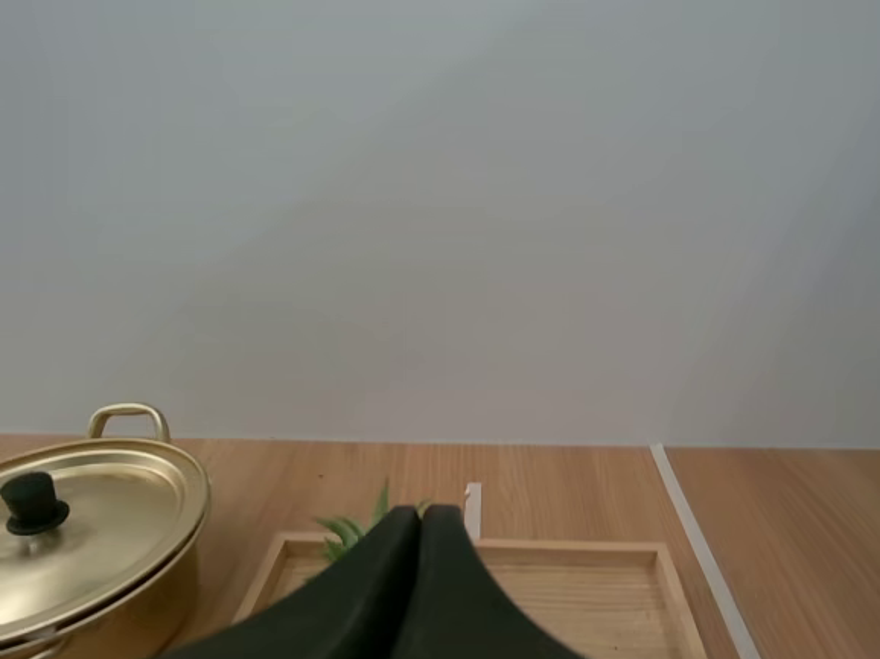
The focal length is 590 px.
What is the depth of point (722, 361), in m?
0.509
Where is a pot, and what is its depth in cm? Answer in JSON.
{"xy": [99, 547], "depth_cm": 30.8}
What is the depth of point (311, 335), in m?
0.498
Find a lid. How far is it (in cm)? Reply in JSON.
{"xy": [96, 510], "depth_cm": 33.1}
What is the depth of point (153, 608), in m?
0.315
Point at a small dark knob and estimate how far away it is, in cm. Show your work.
Position in the image: (32, 501)
Endpoints: (24, 476), (42, 532)
Apparent size = √((42 - 24)² + (532 - 476)²) = 59 px
True size ≈ 3.2 cm
Depth = focal length · true size / apparent size = 590 · 3.2 / 59 = 32.0 cm
